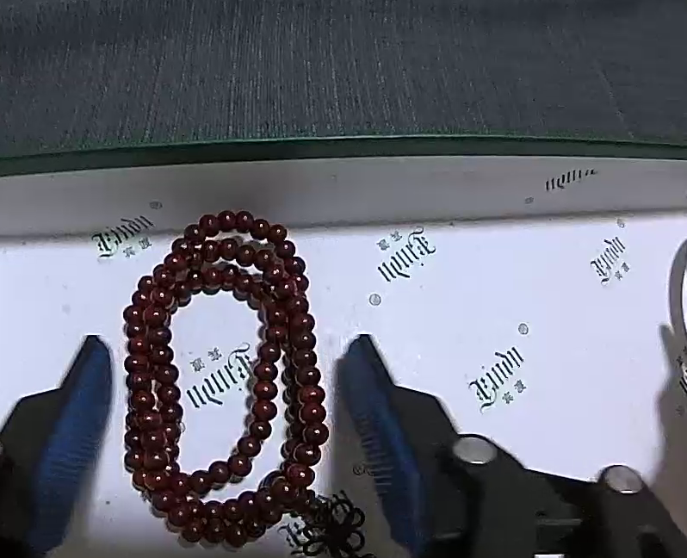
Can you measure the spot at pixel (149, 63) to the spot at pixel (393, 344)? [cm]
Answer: 13.9
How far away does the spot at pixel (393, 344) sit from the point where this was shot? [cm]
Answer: 13.7
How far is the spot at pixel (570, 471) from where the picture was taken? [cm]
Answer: 13.0
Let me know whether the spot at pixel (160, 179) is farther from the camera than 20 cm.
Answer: No
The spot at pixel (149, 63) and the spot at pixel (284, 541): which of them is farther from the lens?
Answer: spot at pixel (149, 63)
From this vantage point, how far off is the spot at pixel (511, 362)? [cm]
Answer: 14.0
